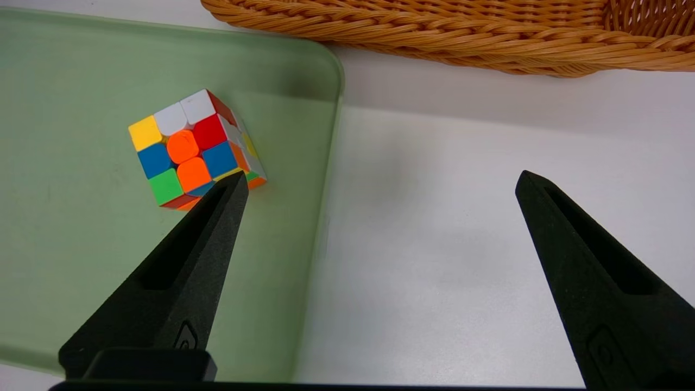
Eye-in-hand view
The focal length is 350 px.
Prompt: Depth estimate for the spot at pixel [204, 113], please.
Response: It's roughly 0.213 m from the lens.

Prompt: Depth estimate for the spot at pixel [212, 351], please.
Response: It's roughly 0.254 m from the lens.

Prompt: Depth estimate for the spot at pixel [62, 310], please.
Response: It's roughly 0.265 m from the lens.

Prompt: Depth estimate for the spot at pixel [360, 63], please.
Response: It's roughly 0.271 m from the lens.

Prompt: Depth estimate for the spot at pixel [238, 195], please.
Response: It's roughly 0.111 m from the lens.

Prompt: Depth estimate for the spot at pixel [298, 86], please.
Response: It's roughly 0.271 m from the lens.

